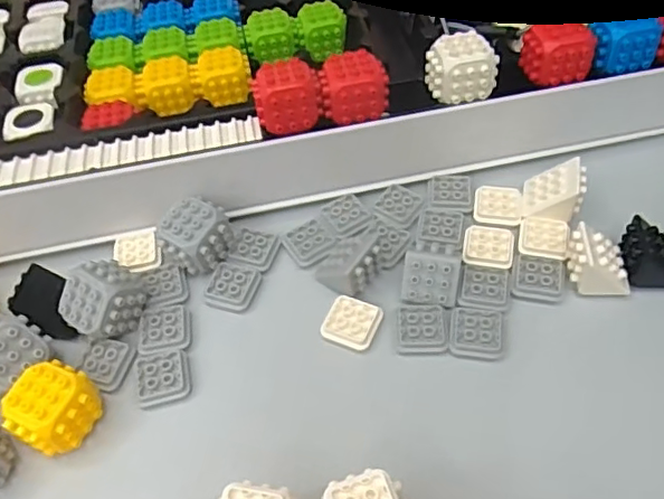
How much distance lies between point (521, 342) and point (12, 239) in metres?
0.286

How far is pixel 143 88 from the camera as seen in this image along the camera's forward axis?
41.5 cm

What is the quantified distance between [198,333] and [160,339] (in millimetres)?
20

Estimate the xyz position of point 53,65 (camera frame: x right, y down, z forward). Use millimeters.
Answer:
(-188, -124, 425)

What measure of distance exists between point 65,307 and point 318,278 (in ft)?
0.443

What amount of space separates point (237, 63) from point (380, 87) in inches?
4.78

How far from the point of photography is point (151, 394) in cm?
31.8

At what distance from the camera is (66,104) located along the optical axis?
1.309ft

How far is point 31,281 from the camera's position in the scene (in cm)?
33.9

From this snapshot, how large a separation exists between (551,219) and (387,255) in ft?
0.322

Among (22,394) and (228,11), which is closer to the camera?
(22,394)

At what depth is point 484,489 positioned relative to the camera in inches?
10.88

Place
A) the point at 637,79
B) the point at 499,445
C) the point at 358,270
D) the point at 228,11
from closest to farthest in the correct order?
the point at 499,445, the point at 358,270, the point at 637,79, the point at 228,11

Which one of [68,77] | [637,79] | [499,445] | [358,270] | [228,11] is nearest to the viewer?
[499,445]

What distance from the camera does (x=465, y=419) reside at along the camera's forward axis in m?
0.300

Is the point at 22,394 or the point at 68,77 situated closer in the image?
the point at 22,394

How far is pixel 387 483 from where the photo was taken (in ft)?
0.818

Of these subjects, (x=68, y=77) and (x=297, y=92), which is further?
(x=68, y=77)

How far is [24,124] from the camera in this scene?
38.8cm

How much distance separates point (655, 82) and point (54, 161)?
0.352m

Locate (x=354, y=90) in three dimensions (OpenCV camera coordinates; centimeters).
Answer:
(1.3, -8.8, 34.7)

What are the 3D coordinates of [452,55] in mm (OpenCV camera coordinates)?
(67, -108, 352)

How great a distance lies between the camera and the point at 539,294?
1.110 ft
